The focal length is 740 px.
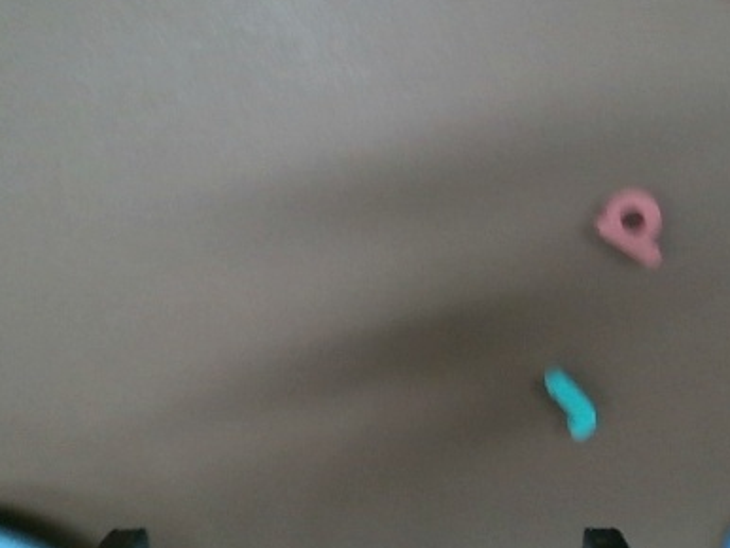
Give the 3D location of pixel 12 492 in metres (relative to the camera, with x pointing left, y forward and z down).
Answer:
(0.167, 0.359, 0.104)

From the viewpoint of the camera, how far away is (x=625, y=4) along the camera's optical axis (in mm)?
301

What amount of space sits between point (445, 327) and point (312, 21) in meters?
0.14

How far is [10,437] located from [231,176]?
163 millimetres

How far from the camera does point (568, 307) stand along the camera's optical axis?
0.33 meters

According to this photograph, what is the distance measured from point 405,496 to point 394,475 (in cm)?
1.3

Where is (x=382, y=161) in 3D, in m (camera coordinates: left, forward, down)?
(-0.008, 0.319, -0.049)

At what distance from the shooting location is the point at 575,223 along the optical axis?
0.32 meters

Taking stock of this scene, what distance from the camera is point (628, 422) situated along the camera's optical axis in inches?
13.54

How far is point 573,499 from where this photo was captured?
0.35 meters

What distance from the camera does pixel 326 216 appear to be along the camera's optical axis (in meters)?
0.33

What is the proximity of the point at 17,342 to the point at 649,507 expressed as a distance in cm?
30.9

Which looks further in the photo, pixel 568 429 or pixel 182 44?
pixel 568 429

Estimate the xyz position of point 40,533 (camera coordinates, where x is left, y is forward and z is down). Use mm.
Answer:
(156, 363, 125)

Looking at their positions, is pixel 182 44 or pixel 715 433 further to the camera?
pixel 715 433

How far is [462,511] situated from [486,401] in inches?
2.29

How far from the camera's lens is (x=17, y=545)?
34.2 cm

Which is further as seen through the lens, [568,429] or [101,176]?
[568,429]

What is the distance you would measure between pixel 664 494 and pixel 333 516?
0.16 m

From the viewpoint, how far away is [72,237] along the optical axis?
32.9cm

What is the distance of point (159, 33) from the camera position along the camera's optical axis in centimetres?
30.8
